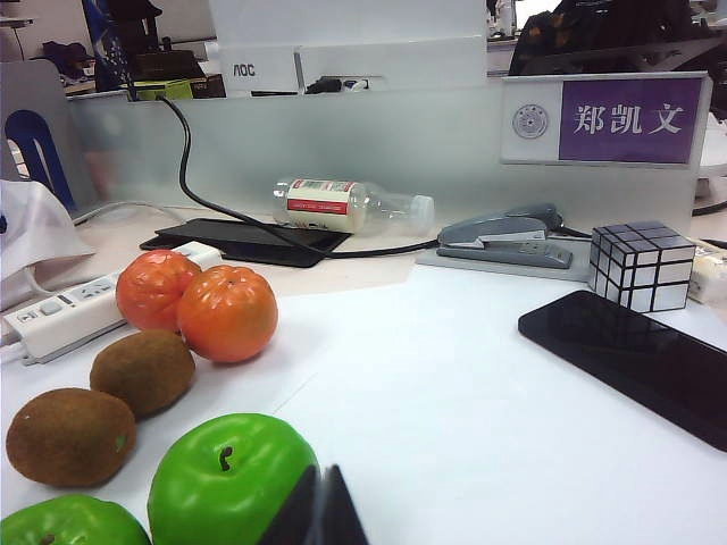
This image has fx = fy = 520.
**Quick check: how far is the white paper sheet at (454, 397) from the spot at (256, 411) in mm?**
140 mm

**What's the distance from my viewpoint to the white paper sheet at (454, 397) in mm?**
358 mm

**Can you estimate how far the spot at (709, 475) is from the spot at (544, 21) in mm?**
2957 mm

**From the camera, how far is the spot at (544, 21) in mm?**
2756 mm

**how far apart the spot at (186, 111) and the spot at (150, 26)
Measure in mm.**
2020 mm

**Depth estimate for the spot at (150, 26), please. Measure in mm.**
2378 mm

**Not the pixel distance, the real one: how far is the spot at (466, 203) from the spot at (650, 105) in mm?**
212 mm

